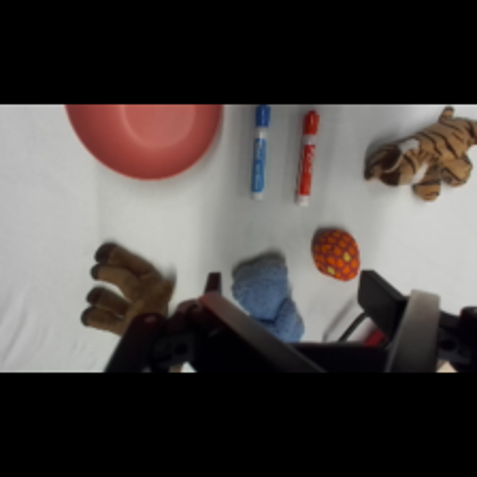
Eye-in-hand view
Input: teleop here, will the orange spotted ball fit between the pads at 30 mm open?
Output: No
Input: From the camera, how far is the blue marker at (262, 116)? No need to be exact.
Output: Roughly 325 mm
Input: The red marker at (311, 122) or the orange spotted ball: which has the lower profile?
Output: The red marker
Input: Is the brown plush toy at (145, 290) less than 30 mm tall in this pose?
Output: No
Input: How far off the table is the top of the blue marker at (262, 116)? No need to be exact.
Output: Roughly 17 mm
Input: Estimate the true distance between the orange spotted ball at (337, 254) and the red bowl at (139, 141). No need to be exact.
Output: Roughly 302 mm
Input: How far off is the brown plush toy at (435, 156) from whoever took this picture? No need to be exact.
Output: Roughly 299 mm
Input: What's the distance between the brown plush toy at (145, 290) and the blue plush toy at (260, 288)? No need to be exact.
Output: Roughly 158 mm
